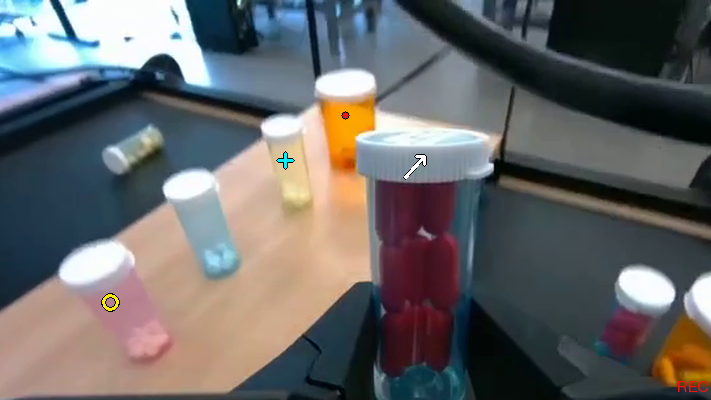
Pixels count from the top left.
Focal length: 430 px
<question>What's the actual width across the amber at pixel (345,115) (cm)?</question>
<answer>4.1 cm</answer>
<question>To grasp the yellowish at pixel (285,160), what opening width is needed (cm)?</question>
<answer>2.4 cm</answer>
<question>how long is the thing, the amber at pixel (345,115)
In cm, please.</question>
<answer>7.7 cm</answer>
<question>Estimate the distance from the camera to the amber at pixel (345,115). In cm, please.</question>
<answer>31.2 cm</answer>
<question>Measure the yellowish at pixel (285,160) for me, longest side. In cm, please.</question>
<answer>6.7 cm</answer>
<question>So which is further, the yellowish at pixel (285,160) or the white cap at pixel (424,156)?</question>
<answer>the yellowish</answer>
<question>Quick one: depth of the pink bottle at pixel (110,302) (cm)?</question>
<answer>18.9 cm</answer>
